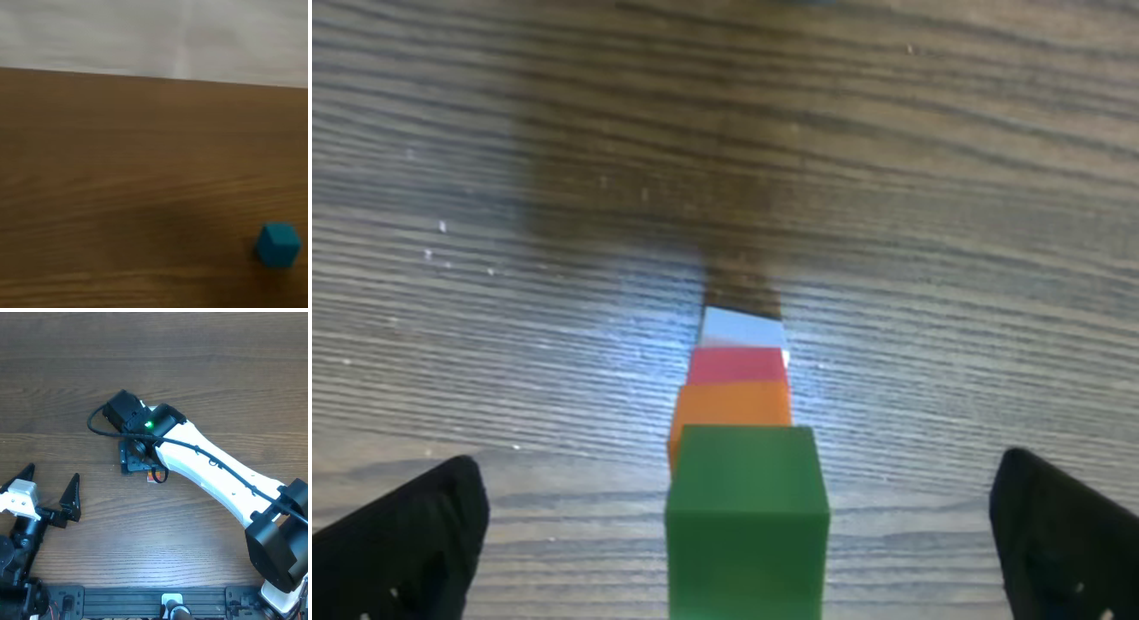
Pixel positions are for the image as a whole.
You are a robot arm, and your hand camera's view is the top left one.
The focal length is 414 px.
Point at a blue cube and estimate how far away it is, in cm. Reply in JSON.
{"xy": [278, 244], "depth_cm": 34.4}
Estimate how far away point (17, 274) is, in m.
0.300
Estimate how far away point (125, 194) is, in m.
0.402
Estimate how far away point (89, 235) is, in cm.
34.6
